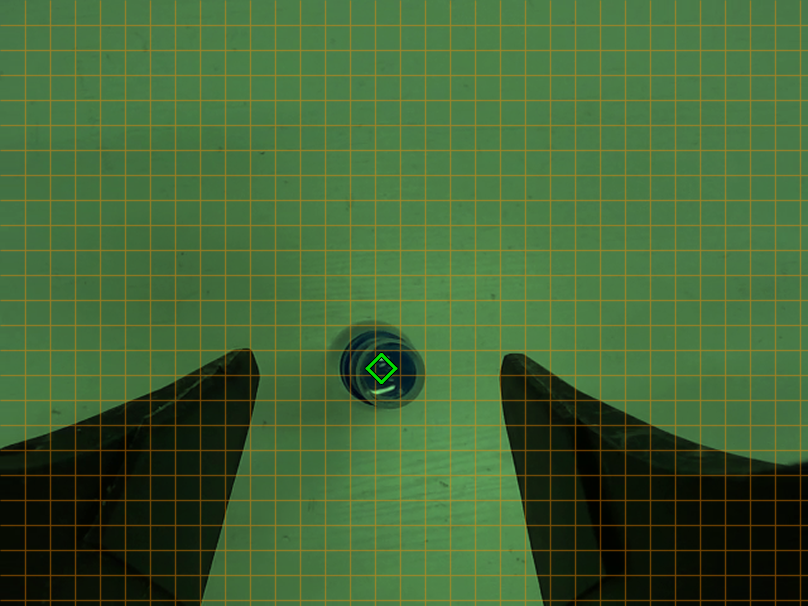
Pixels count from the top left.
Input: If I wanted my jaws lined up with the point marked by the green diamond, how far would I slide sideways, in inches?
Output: right by 0.1
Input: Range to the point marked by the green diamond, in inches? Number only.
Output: 4.8
